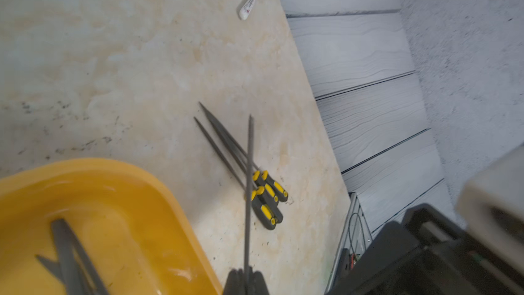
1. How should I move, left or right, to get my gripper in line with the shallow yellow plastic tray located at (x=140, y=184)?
left
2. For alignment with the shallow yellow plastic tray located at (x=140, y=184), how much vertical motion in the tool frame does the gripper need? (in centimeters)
up: 1.6 cm
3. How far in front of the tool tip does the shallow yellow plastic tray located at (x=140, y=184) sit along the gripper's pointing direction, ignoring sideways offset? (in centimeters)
4.2 cm
